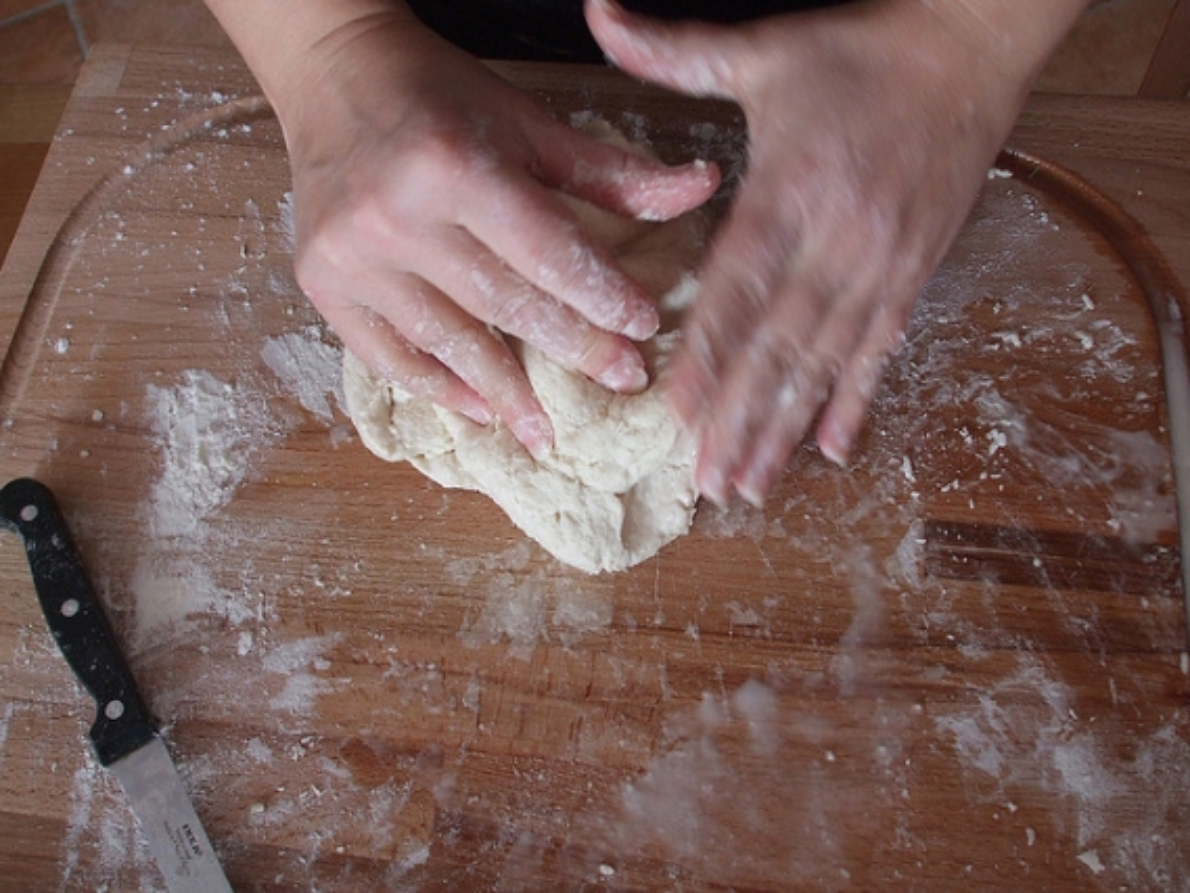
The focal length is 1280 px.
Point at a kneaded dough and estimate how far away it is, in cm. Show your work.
Position in the image: (595, 427)
Edge pixels: (477, 490), (703, 235)
Span in the image = √((703 − 477)² + (490 − 235)²) = 341 px
True span ≈ 15.0 cm
Distance = focal length × true span ÷ span in the image = 1280 × 15.0 ÷ 341 = 56.3 cm
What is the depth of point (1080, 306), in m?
0.613
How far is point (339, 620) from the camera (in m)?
0.574
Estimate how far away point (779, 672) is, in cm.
56.0
